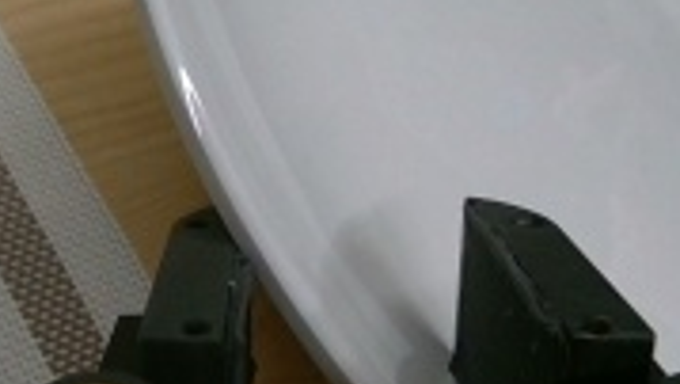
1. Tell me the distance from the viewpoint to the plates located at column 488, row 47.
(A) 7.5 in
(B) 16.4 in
A
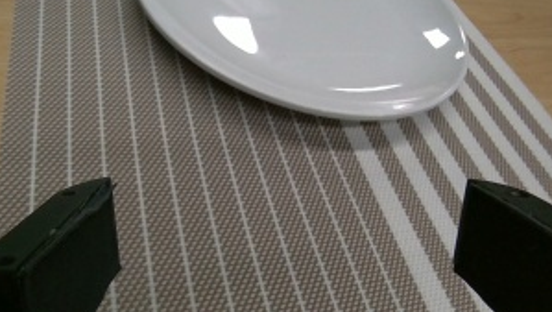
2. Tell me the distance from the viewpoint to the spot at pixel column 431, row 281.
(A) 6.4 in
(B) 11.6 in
A
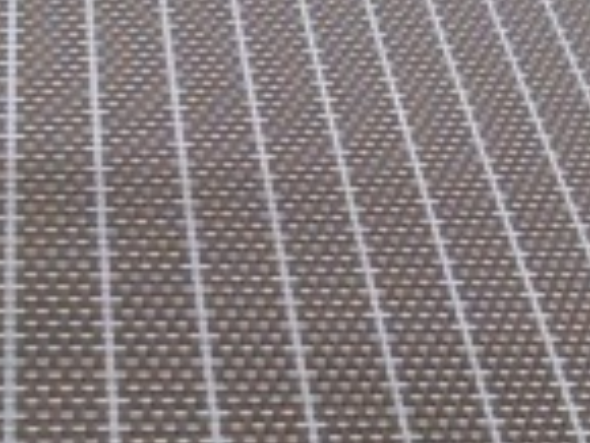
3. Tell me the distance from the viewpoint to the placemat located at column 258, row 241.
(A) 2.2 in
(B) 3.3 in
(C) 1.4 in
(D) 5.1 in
D
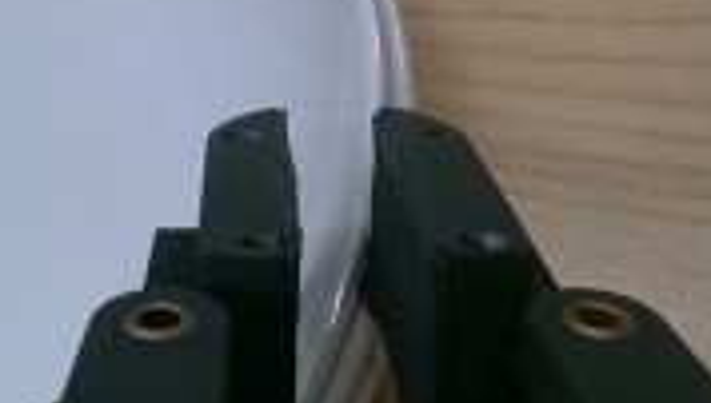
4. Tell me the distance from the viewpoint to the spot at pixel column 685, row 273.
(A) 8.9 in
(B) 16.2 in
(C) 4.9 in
C
